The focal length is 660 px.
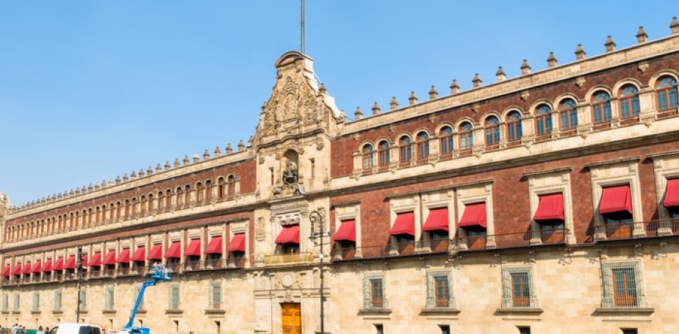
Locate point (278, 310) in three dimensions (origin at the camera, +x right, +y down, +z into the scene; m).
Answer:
(-3.64, 8.64, 40.03)

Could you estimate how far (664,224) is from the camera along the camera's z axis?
82.8 ft

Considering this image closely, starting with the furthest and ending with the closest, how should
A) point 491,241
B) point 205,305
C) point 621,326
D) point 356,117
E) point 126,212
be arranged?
point 126,212, point 205,305, point 356,117, point 491,241, point 621,326

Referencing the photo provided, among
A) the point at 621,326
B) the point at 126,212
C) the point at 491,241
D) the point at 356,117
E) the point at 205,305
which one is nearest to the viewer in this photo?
the point at 621,326

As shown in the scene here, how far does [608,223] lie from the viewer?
26.9 meters

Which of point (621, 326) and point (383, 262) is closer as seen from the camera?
point (621, 326)

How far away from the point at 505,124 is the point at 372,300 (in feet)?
38.5

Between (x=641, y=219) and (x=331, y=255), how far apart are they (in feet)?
57.1

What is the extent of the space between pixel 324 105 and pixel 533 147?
14.2 metres

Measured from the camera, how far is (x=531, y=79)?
30.3m

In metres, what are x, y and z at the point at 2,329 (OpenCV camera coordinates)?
(-27.94, 13.59, 56.62)

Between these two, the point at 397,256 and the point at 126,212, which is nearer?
the point at 397,256

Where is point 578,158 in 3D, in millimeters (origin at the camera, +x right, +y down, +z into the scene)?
(10353, -355, 28168)

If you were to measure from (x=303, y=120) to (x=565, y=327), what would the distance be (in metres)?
20.4

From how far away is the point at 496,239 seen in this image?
30375 mm

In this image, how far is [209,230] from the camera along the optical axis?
4638cm

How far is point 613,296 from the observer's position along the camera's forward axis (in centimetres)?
2619

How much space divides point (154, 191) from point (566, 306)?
3493 centimetres

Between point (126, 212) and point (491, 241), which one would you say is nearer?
point (491, 241)

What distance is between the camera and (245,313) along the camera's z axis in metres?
42.3

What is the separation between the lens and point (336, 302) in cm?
3699

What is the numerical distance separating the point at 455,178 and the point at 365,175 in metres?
6.15

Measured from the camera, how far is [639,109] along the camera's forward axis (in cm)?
2680
